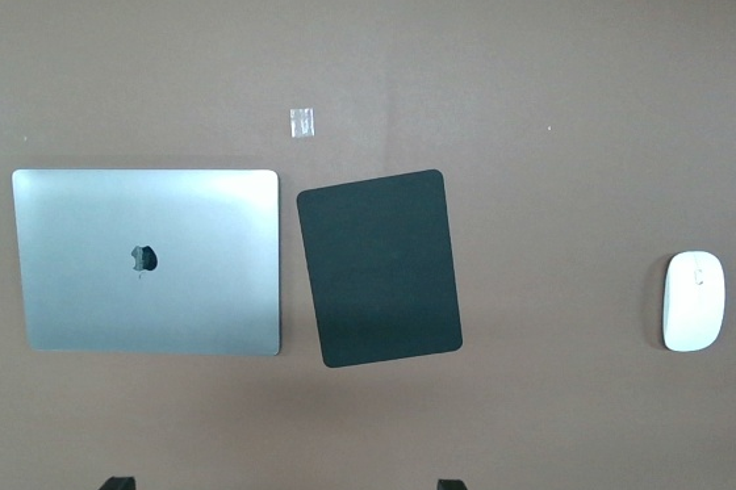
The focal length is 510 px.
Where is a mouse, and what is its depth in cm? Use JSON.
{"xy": [693, 293], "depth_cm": 54.9}
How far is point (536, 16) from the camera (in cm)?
51.6
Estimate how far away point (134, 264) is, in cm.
58.0
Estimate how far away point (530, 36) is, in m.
0.520
